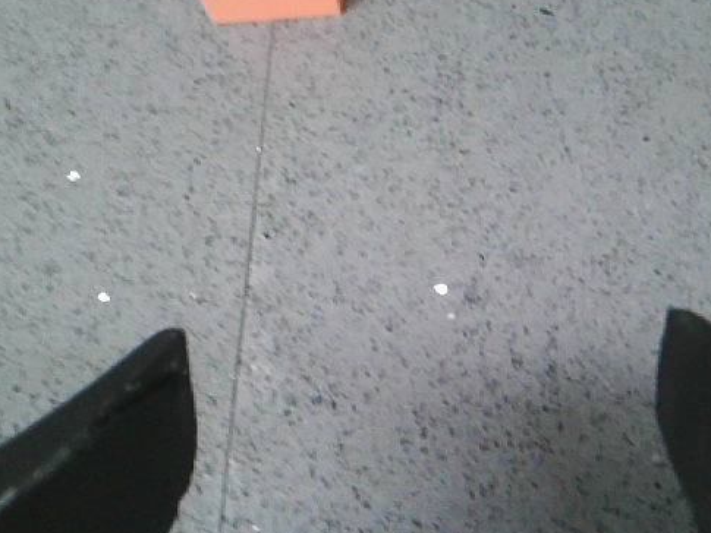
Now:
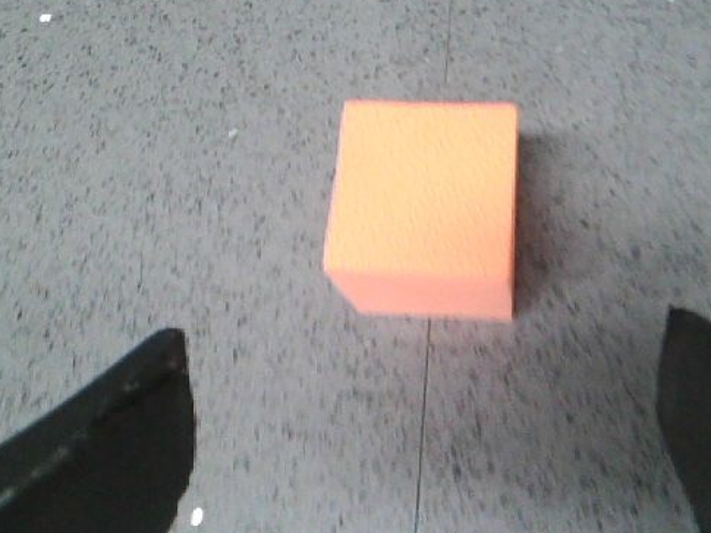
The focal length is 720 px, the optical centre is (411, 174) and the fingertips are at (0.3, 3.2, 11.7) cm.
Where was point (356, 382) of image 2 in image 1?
[211, 70]
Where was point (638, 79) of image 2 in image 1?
out of view
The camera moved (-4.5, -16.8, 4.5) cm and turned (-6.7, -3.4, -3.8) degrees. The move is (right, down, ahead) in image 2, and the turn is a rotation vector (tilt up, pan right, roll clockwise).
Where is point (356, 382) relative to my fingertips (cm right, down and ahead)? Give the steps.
Same point in image 1: (211, 70)
Lens distortion: small
Corrected for the turn = (211, 70) rotated by (6.7, 3.4, 3.8) degrees = (262, -28)
Shift in y = -28 - 382 = -410 px
Pixels from centre = -28 - 174 = -202 px
Depth = (focal length · move down - pixels from centre · move ahead) / shift = (720 · (-16.8) - (-202) · 4.5) / (-410) = (-12096 - (-909)) / (-410) = -11187 / (-410) = 27.3 cm
Right of the camera = (x - centre x) · depth / focal length = (356 - 411) · 27.3 / 720 = -2.1 cm
Down from the camera = (y - centre y) · depth / focal length = (382 - 174) · 27.3 / 720 = 7.9 cm
Offset = (right, down, depth) - fingertips = (-2.1, 7.9, 27.3) - (0.3, 3.2, 11.7) = (-2.4, 4.7, 15.6) cm
If I closed now, would that point be between the fingertips? no
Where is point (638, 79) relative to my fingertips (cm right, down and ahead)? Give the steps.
Same point in image 1: out of view, so can't triangulate
Depth ≈ 30.9 cm
Right of the camera = (x - centre x) · depth / focal length = (638 - 411) · 30.9 / 720 = 9.7 cm
Down from the camera = (y - centre y) · depth / focal length = (79 - 174) · 30.9 / 720 = -4.1 cm
Offset = (right, down, depth) - fingertips = (9.7, -4.1, 30.9) - (0.3, 3.2, 11.7) = (9.4, -7.3, 19.2) cm
If I closed now, would that point be between the fingertips? no
